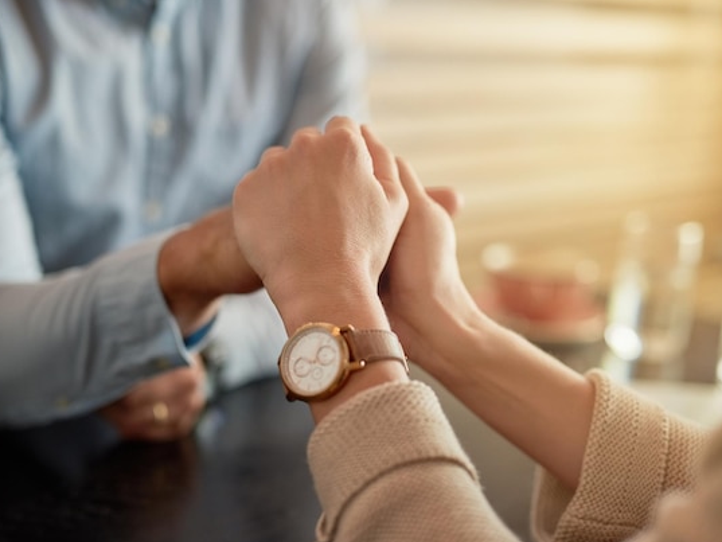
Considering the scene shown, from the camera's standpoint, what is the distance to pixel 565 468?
2.09ft

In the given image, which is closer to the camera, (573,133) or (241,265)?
(241,265)

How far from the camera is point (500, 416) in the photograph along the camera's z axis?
678mm

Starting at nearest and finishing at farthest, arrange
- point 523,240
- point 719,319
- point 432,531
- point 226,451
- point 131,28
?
point 432,531 < point 226,451 < point 131,28 < point 719,319 < point 523,240

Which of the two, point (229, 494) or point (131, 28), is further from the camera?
point (131, 28)

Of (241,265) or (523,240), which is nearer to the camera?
(241,265)

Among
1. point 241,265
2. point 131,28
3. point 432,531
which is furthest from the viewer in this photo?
point 131,28

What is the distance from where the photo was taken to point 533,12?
6.94 feet

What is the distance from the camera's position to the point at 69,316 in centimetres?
80

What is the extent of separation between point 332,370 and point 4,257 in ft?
1.71

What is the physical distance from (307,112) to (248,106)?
0.08m

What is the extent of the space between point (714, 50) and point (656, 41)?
0.35 metres

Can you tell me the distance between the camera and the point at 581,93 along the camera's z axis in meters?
2.35

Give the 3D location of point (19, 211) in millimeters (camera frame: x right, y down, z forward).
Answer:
(-356, -62, 936)

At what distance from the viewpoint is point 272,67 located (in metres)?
1.20

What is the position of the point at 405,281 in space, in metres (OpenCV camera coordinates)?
(0.03, 0.01, 0.70)

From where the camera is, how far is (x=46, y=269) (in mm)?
1090

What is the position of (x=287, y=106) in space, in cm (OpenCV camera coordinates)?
(-10, -22, 123)

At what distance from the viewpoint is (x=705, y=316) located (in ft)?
4.93

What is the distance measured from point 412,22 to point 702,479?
1.52 m

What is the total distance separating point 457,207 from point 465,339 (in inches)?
5.8

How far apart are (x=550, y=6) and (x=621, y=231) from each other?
0.74 metres

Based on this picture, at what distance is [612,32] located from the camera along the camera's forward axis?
2.40 meters
